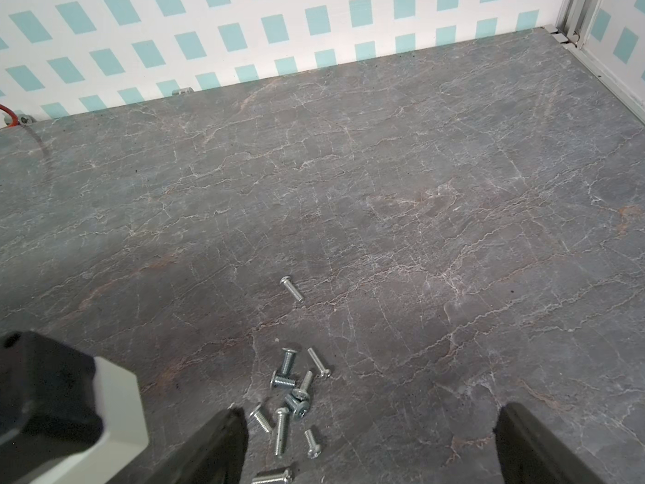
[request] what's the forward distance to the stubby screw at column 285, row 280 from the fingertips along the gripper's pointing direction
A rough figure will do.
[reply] 0.14 m
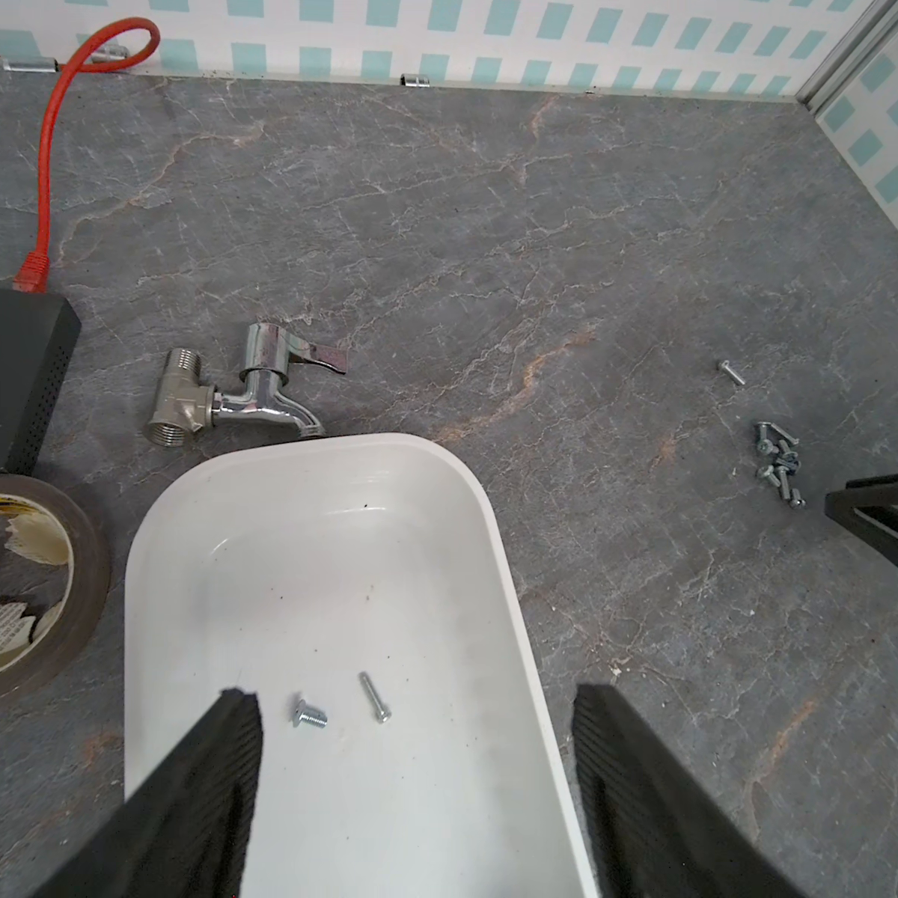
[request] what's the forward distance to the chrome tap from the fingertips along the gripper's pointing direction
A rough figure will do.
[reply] 0.19 m
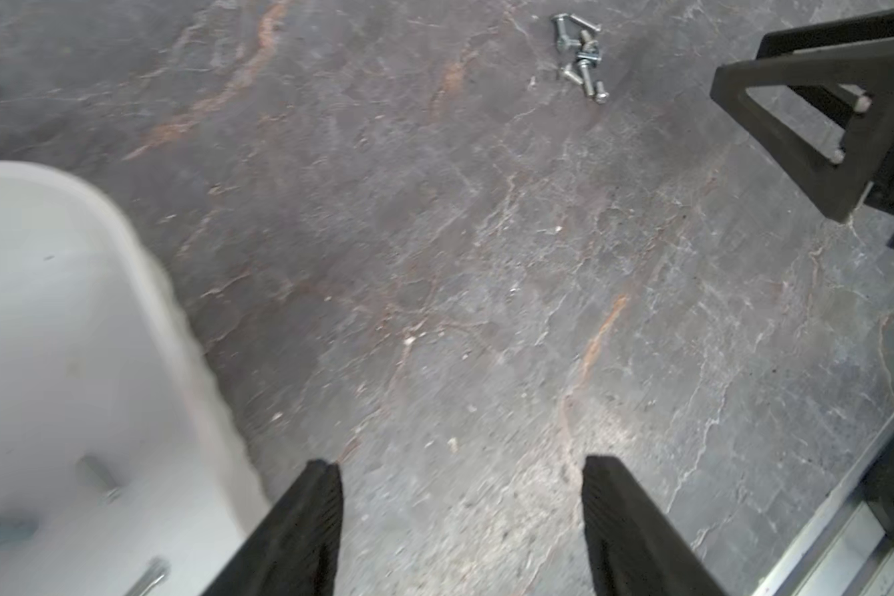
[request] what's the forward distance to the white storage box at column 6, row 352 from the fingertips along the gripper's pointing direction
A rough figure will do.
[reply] 0.09 m
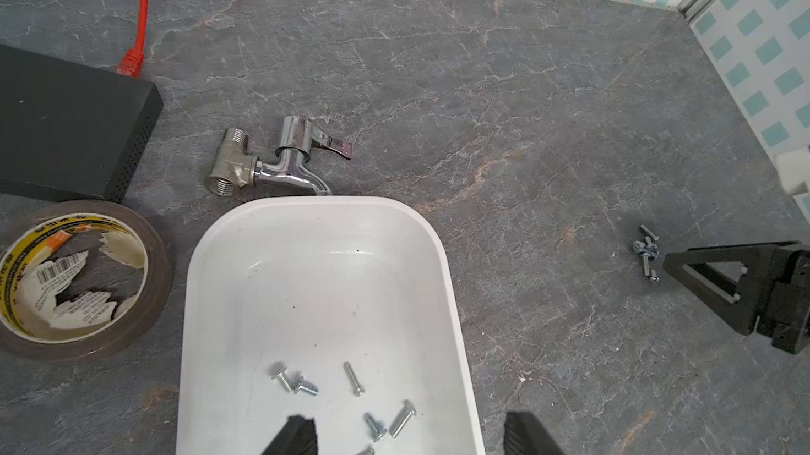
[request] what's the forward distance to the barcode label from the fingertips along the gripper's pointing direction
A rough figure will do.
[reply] 0.14 m
